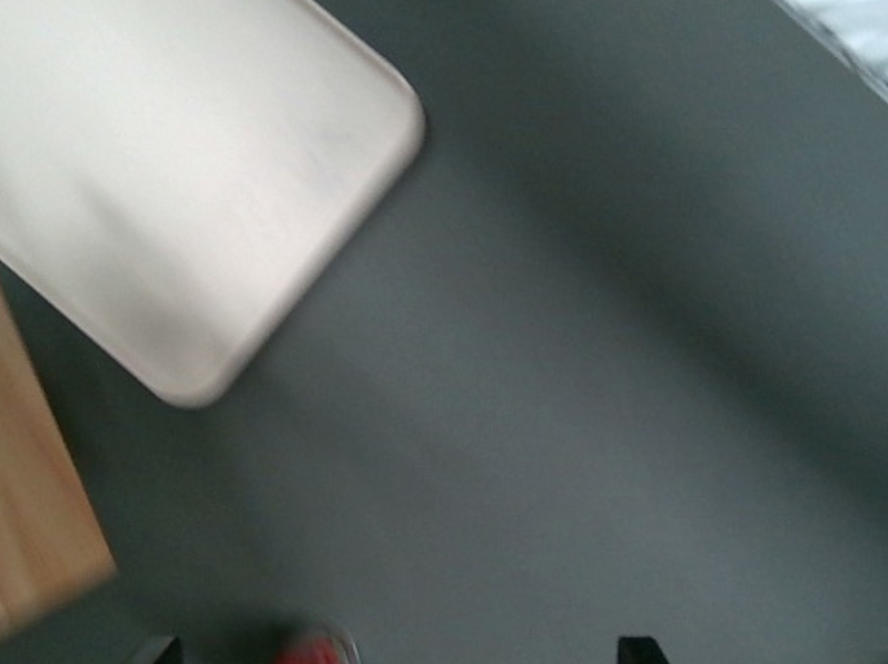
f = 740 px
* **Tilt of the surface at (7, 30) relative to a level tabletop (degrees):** 1°
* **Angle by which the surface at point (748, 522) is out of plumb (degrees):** 90°
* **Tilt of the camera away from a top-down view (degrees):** 4°
